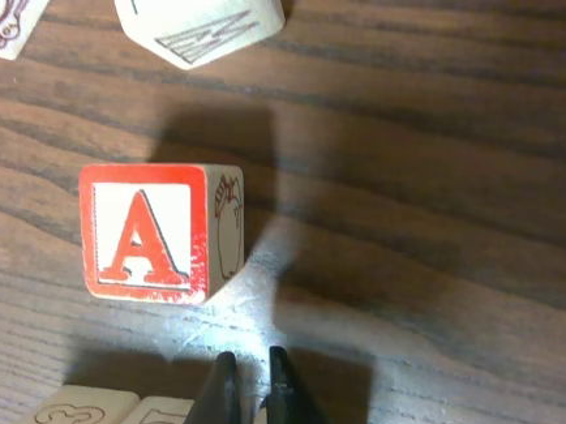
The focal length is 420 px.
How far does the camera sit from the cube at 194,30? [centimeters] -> 8.9 cm
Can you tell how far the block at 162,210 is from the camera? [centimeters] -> 8.8 cm
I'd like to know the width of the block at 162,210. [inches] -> 1.5 in
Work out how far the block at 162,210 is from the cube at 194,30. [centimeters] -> 3.9 cm
